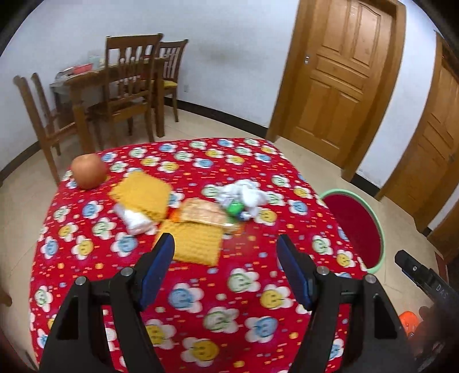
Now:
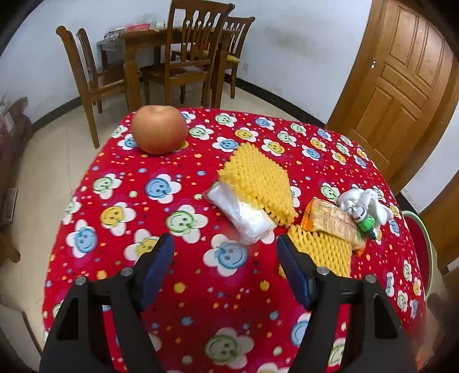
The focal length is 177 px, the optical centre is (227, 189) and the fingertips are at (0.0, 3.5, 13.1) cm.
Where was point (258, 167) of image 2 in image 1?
[140, 186]
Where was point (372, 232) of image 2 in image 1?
[240, 215]
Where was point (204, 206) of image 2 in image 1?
[114, 216]
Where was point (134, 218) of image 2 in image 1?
[76, 230]
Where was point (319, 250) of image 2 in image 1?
[184, 235]
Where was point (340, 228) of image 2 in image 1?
[206, 217]
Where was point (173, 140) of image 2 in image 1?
[95, 178]
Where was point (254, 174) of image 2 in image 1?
[133, 191]
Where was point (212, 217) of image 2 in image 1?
[118, 222]
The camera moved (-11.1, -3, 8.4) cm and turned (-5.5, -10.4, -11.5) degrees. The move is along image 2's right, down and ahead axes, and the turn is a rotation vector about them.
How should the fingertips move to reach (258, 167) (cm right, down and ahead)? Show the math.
In image 1: (140, 186)
Lens distortion: too large to triangulate
Depth ~ 17.2 cm
Right of the camera = (x - centre x) * depth / focal length = (258 - 227) * 17.2 / 177 = 3.0 cm
Down from the camera = (y - centre y) * depth / focal length = (167 - 189) * 17.2 / 177 = -2.1 cm
Offset = (right, down, depth) - fingertips = (3.0, -2.1, 17.2) - (0.0, 3.5, 13.1) = (3.0, -5.6, 4.1) cm
Would closing now pinch that exact spot? no
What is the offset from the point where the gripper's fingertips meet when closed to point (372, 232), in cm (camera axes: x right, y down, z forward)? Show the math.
In image 1: (240, 215)
Lens distortion: too large to triangulate
Depth ~ 14.7 cm
Right of the camera ~ 16.5 cm
Down from the camera ~ 4.9 cm
Offset = (right, down, depth) - fingertips = (16.5, 4.9, 14.7) - (0.0, 3.5, 13.1) = (16.5, 1.4, 1.6) cm
Would closing now pinch that exact spot? no
